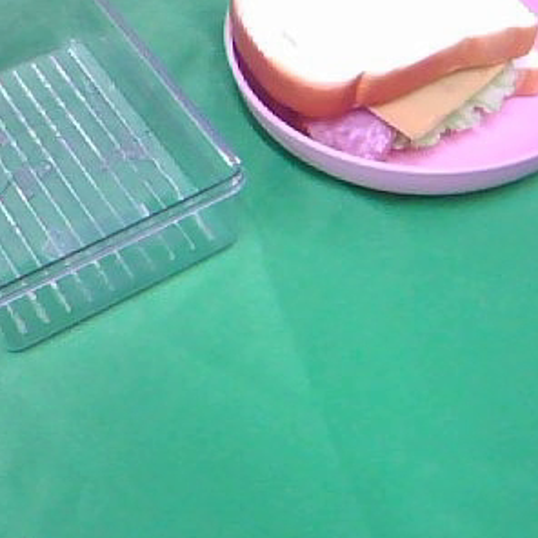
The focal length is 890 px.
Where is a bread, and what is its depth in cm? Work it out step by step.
Location: (335, 40)
Endpoints: (235, 43), (533, 43)
Size in pixels = 533 - 235 = 298 px
Real size ≈ 14.8 cm
Depth = focal length × real size / size in pixels = 890 × 14.8 / 298 = 44.2 cm
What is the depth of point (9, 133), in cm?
47.2
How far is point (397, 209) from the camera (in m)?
0.447
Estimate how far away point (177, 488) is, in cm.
37.2
